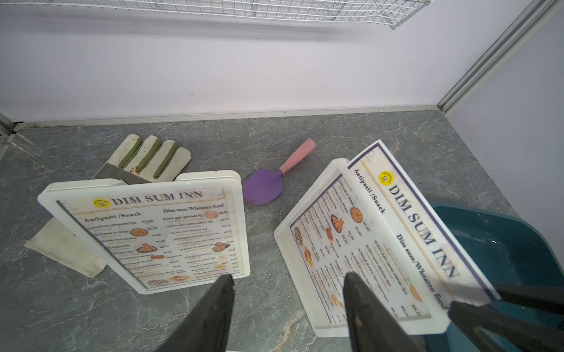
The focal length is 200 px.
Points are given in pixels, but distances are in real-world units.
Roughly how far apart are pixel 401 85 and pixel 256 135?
45.9 centimetres

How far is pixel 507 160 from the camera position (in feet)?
1.788

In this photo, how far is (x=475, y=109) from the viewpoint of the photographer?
2.023 ft

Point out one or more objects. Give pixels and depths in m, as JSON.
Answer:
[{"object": "DIM SUM INN menu", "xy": [152, 234], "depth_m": 0.221}]

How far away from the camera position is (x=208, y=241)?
25.0 centimetres

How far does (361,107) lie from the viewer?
0.618 m

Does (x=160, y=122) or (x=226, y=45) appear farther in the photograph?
(x=160, y=122)

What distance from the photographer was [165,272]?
0.910ft

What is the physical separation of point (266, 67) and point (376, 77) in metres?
0.309

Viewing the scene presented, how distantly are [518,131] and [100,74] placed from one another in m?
1.010

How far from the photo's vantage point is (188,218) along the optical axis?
0.708 feet

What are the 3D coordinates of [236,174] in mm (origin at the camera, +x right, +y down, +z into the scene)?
(-49, 1, 200)

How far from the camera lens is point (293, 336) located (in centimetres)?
31.1

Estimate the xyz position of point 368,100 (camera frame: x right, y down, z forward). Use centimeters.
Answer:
(25.8, -21.1, 60.8)

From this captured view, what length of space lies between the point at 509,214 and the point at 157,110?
0.912m

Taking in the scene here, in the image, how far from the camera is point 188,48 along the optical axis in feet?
1.304

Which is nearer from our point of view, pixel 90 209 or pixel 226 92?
pixel 90 209

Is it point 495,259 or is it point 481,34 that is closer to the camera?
point 495,259
